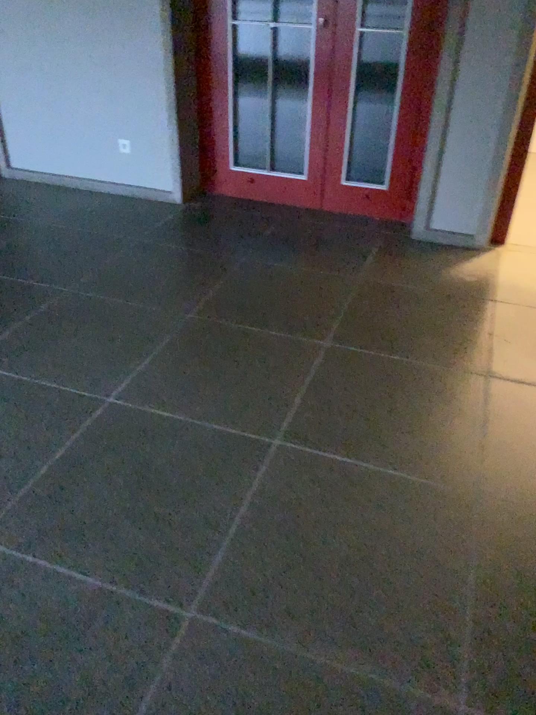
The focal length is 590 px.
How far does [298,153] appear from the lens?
3871 millimetres

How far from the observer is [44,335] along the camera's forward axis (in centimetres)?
262

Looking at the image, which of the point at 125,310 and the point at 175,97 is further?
the point at 175,97

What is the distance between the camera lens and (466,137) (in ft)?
10.7

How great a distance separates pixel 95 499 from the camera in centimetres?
183

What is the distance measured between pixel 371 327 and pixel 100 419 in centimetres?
128

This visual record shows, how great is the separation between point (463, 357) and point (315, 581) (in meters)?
1.31

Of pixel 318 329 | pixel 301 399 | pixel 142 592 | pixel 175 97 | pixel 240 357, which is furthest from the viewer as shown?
pixel 175 97

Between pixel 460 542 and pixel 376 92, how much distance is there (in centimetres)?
275

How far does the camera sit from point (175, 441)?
2062 millimetres

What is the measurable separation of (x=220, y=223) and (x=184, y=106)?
2.66 ft

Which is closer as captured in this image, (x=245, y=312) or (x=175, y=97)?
(x=245, y=312)

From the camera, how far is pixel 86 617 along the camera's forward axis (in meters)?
1.51

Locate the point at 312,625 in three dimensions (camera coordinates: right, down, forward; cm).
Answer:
(12, 69, 149)

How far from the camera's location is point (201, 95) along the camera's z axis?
390 centimetres

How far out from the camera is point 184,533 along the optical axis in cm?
173

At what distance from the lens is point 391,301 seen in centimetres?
294

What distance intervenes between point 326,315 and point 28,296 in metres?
1.46

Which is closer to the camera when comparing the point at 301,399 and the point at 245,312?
the point at 301,399

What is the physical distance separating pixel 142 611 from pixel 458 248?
2.76 m

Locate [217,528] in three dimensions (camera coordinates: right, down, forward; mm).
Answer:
(-145, 525, 1747)

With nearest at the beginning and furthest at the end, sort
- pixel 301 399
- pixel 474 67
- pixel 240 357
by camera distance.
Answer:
pixel 301 399, pixel 240 357, pixel 474 67

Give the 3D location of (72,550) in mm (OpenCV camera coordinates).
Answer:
(-549, 567, 1676)
